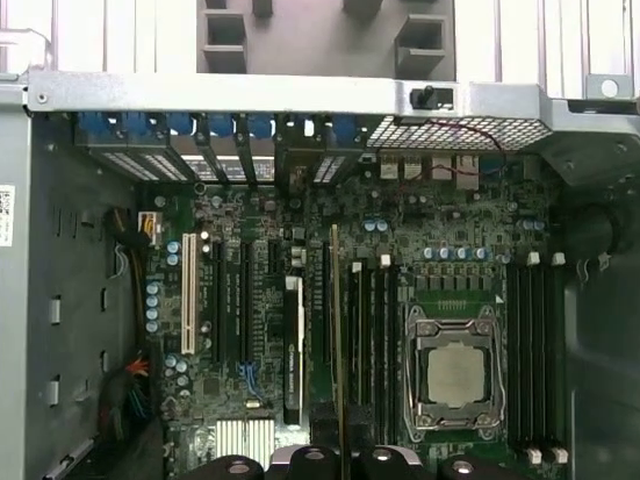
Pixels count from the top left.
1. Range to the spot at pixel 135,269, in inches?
12.8
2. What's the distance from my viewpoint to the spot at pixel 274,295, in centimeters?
34.3
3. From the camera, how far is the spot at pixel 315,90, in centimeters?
20.0
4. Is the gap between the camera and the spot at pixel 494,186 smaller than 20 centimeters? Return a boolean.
False
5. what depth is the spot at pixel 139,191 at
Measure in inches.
13.3
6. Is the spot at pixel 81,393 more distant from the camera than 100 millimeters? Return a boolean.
True
